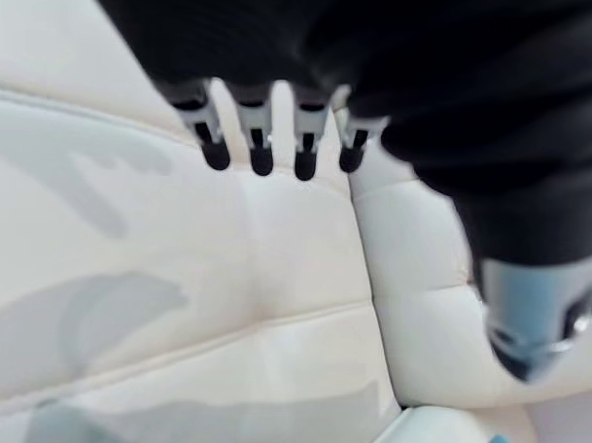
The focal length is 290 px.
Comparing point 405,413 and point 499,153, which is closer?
point 499,153

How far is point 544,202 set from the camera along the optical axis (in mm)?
72

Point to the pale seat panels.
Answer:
(226, 282)

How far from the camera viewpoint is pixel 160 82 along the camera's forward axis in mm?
76

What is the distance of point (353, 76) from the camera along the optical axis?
2.55 inches

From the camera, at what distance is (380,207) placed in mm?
525

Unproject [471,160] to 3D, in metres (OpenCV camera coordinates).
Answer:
(0.040, -0.014, 0.067)

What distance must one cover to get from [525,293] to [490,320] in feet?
0.08

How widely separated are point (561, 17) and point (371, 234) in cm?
49.3

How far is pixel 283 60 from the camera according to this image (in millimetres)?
66

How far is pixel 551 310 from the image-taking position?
9.0 centimetres

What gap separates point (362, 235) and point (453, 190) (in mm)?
455

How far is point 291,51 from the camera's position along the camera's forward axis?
63mm

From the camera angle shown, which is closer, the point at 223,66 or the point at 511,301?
the point at 223,66

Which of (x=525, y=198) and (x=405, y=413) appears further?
(x=405, y=413)

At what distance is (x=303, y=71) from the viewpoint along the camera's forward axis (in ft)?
0.23

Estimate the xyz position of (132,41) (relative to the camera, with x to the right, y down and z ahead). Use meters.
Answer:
(-0.034, -0.037, 0.063)
